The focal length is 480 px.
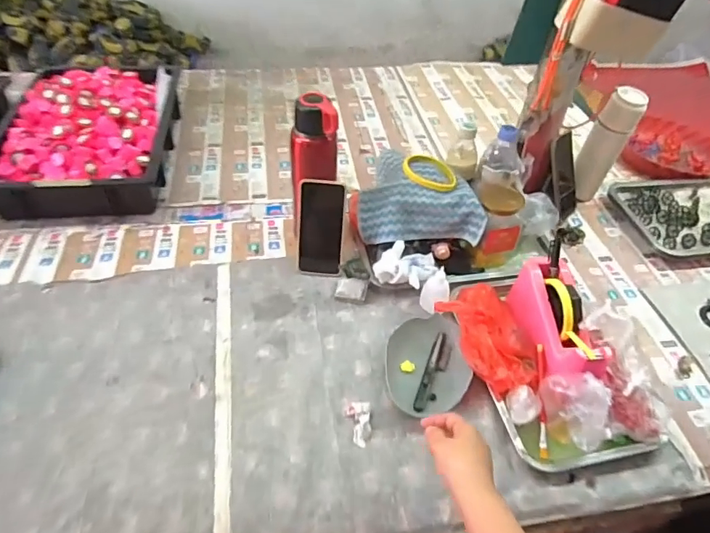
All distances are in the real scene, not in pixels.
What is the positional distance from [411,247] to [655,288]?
0.431 metres

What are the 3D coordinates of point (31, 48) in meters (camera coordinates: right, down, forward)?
(-1.221, -0.824, 1.797)

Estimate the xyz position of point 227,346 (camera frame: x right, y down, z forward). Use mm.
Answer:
(-188, 118, 702)

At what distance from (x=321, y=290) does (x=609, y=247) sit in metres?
0.550

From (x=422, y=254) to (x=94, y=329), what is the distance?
52.3 cm

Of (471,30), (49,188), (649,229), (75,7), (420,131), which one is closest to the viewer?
(49,188)

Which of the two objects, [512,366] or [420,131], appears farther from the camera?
[420,131]

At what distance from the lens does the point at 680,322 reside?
2.559ft

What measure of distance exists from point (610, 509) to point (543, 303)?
0.866 feet

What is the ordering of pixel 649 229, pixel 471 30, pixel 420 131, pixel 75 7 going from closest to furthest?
pixel 649 229, pixel 420 131, pixel 75 7, pixel 471 30

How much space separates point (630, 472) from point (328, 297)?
475 mm

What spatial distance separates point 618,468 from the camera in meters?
0.605

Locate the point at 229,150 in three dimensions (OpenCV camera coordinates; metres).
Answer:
(-0.274, -0.253, 1.041)

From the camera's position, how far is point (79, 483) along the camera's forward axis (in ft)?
1.863

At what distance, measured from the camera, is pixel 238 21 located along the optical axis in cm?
234.4

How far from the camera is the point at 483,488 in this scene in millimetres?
424

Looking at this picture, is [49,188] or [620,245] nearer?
[49,188]

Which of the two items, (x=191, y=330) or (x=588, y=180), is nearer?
(x=191, y=330)

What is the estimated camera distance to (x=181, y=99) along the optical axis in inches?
45.38

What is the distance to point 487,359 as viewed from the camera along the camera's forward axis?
64.5cm

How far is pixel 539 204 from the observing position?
83.5 centimetres

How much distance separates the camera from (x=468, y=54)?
7.469 ft

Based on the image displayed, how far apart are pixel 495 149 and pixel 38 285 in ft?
2.596
